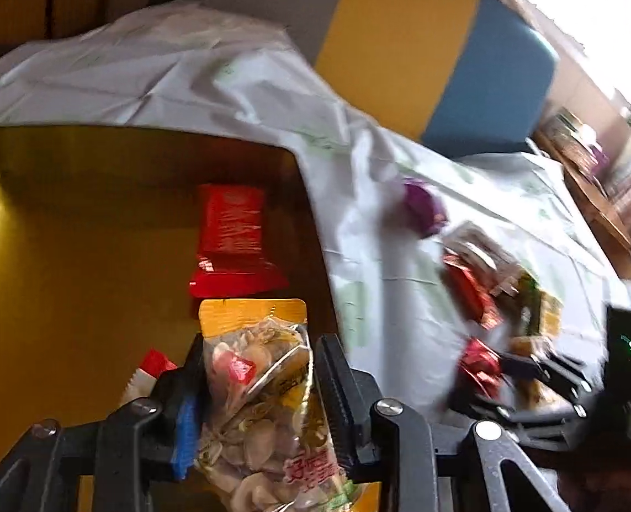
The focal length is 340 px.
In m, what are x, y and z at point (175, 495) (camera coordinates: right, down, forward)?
(-0.068, 0.127, 0.134)

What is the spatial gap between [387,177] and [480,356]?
221 mm

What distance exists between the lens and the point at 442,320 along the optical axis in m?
0.28

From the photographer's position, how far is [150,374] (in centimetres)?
15.2

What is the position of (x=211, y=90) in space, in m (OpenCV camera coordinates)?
(-0.120, -0.200, 0.359)

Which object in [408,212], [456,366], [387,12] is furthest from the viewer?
[387,12]

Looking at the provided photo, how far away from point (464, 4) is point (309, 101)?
2.438 feet

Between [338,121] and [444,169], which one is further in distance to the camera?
[444,169]

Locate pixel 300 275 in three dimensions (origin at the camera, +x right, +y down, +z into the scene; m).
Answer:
(-0.010, 0.013, 0.227)

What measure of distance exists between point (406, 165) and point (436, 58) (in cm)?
66.1

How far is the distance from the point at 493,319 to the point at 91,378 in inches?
13.04

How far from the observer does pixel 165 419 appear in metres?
0.07

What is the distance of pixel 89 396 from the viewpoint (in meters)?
0.15

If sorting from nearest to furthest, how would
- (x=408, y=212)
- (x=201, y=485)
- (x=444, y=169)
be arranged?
1. (x=201, y=485)
2. (x=408, y=212)
3. (x=444, y=169)

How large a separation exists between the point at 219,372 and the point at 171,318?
0.12 metres

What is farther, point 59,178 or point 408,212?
point 408,212

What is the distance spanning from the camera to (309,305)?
20.6 cm

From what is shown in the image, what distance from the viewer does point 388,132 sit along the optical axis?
18.56 inches

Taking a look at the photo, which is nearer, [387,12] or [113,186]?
[113,186]

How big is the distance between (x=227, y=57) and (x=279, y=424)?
46.5 centimetres

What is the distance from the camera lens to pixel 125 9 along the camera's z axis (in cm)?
91.7

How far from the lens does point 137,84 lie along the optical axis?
0.33 meters

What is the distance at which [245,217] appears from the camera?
0.23m
